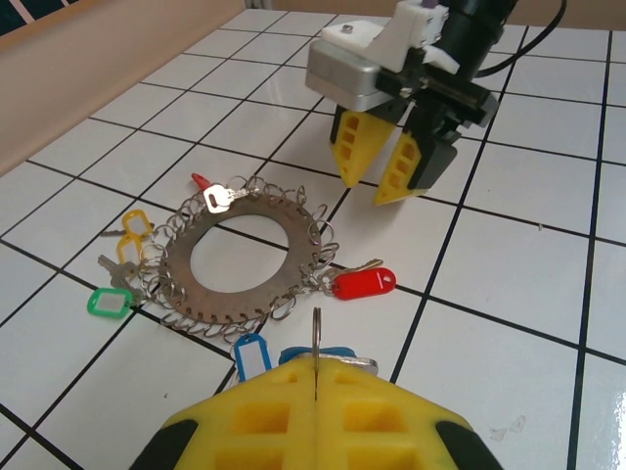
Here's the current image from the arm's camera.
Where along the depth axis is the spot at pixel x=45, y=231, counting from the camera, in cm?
Looks like 38.2 cm.
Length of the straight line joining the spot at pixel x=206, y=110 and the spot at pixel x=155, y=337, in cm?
I get 32.3 cm.
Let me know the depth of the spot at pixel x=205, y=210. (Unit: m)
The depth is 0.370 m.
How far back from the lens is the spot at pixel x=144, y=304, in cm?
Maybe 30.9 cm.
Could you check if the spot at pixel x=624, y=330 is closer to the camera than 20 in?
yes
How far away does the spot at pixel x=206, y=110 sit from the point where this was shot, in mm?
The depth is 502 mm.
